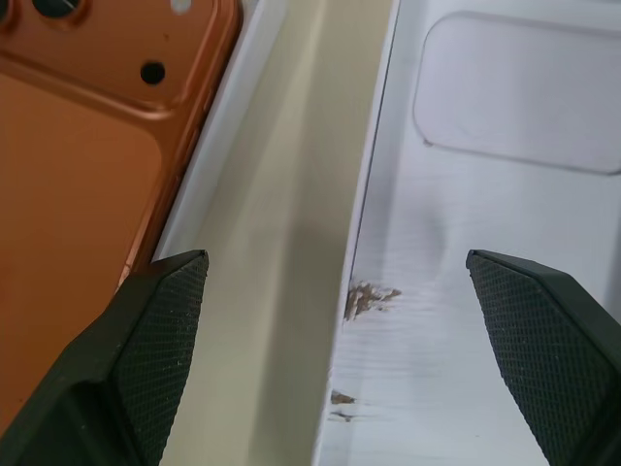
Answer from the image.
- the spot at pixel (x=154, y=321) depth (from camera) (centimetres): 6.7
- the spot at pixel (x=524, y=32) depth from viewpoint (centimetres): 11.9
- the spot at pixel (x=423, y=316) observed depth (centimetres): 11.9
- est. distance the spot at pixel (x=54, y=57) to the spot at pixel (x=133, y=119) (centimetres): 2.9
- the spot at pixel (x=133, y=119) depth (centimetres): 10.1
